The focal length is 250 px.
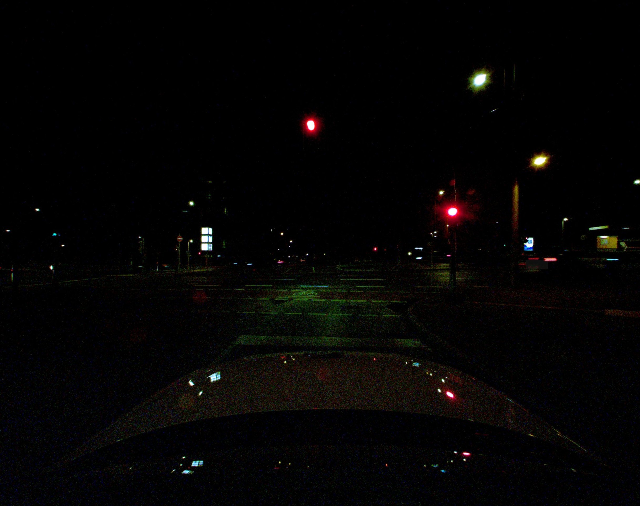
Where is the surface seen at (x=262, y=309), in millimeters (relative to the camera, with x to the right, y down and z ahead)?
(-1683, 1640, 7414)

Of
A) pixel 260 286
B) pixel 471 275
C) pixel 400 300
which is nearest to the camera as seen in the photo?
pixel 400 300

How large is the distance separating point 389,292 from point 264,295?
5.26 metres

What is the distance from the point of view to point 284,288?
40.2 ft

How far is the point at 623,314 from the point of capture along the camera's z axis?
18.8 ft

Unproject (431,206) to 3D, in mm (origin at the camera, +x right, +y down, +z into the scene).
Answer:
(21461, -8821, 48873)

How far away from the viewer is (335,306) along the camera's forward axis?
790cm

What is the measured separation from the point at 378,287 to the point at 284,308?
6387 mm

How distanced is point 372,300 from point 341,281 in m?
6.50

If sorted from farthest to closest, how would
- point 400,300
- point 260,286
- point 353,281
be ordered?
point 353,281 > point 260,286 > point 400,300

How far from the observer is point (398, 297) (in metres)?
9.73

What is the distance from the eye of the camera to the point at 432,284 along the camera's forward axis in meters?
13.7

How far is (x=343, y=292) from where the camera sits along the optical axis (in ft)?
36.2

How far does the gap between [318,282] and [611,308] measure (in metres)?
11.4

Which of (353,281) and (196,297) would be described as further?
(353,281)

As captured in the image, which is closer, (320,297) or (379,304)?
(379,304)

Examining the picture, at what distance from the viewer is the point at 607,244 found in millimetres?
31783

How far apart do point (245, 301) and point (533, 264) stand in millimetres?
15593

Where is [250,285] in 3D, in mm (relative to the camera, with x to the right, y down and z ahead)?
(-3711, 1738, 13583)

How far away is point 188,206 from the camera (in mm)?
60110

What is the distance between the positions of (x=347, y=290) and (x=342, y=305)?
352 centimetres

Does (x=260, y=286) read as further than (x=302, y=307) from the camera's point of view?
Yes

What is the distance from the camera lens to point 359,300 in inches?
351
